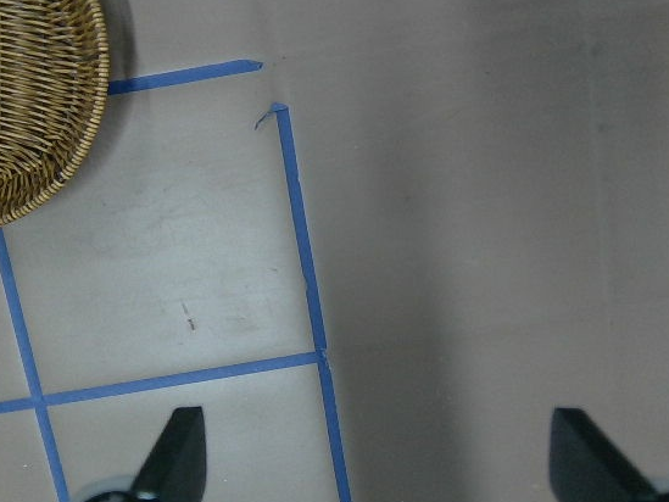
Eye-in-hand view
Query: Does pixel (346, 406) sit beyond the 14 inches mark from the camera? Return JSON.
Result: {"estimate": true}
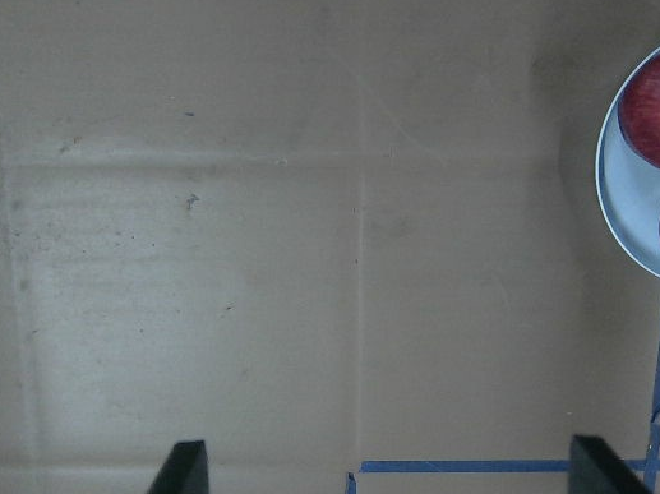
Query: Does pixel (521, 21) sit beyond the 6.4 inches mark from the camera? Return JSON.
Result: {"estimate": true}
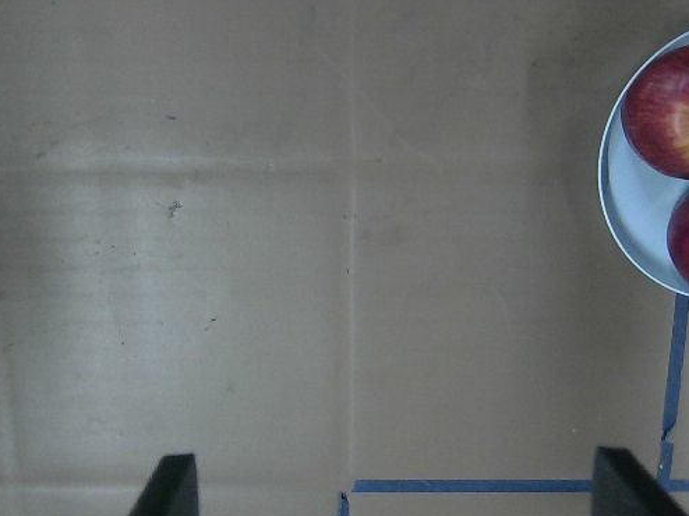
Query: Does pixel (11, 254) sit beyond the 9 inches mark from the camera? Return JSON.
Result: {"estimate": true}
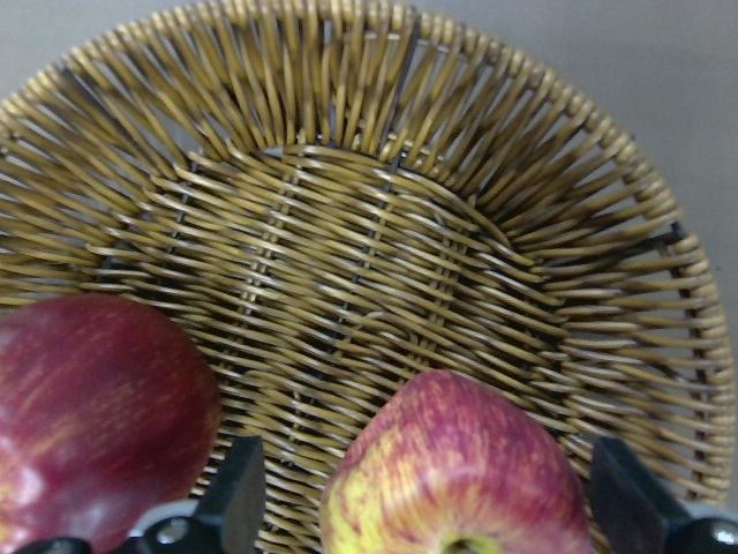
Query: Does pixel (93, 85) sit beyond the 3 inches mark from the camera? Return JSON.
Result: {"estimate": true}
